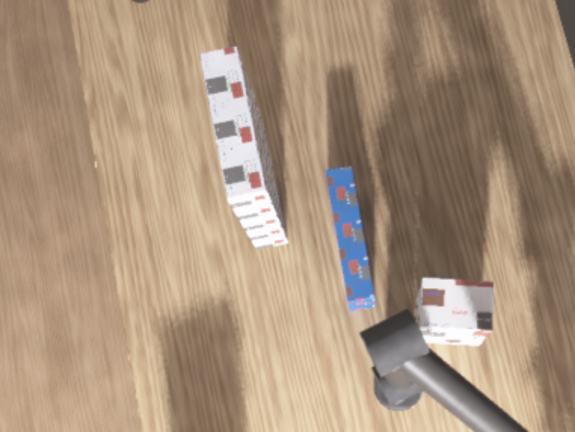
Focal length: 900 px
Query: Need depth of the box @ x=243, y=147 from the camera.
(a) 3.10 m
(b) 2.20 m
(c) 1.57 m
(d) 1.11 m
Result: d
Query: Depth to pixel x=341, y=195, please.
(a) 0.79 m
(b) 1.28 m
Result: b
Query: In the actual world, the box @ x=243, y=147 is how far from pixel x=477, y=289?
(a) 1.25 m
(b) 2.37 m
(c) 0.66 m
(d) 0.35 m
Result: d
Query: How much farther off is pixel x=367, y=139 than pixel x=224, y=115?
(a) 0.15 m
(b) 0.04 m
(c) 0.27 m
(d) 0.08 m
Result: c
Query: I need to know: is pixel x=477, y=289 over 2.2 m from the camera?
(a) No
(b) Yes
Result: a
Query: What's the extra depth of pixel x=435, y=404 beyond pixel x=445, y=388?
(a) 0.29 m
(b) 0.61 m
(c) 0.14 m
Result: a
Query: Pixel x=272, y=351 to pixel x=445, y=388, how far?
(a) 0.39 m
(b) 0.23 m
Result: a
